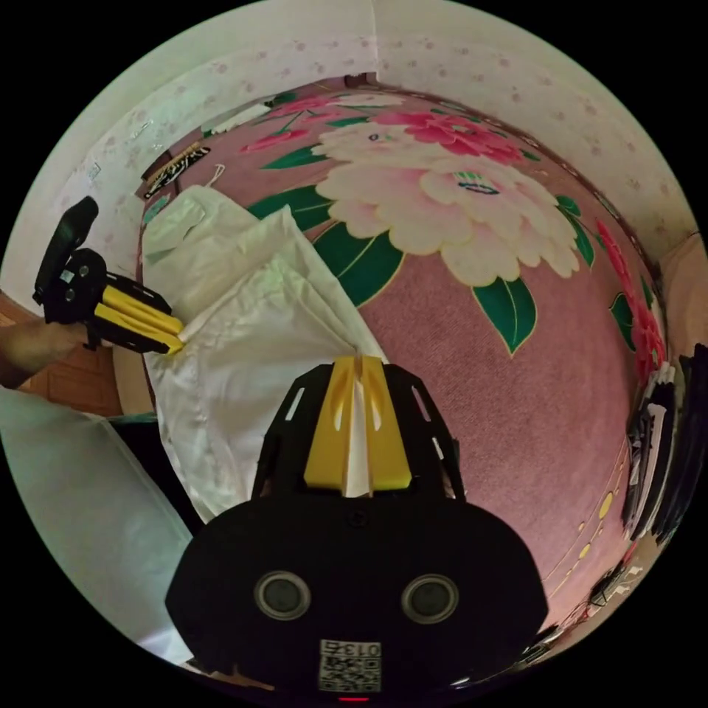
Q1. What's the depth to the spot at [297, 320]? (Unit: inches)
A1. 10.5 in

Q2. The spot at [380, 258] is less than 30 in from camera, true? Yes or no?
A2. Yes

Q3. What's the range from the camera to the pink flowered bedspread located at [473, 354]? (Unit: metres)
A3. 0.268 m

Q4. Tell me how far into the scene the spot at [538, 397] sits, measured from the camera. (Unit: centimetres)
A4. 25.0 cm

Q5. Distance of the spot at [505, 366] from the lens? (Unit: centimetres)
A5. 26.3 cm

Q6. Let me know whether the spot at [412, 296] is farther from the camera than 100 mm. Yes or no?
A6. Yes

